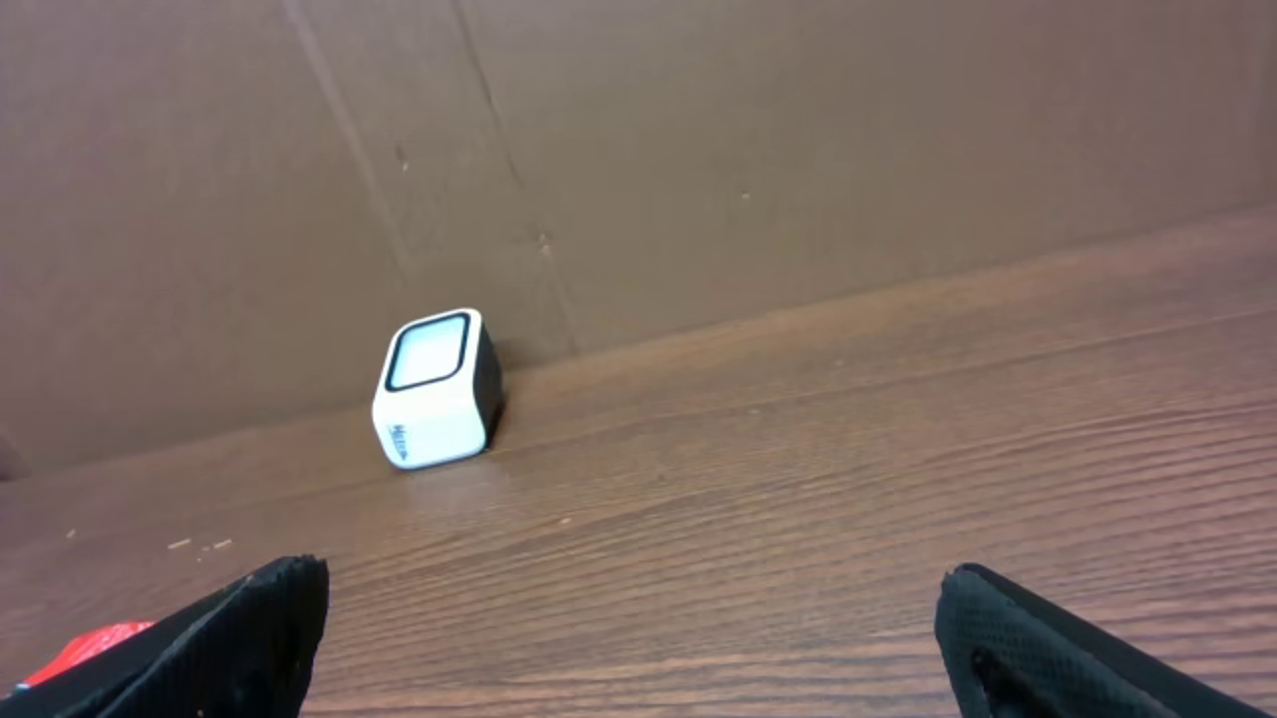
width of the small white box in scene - 4.4 inches.
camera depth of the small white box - 20.6 inches.
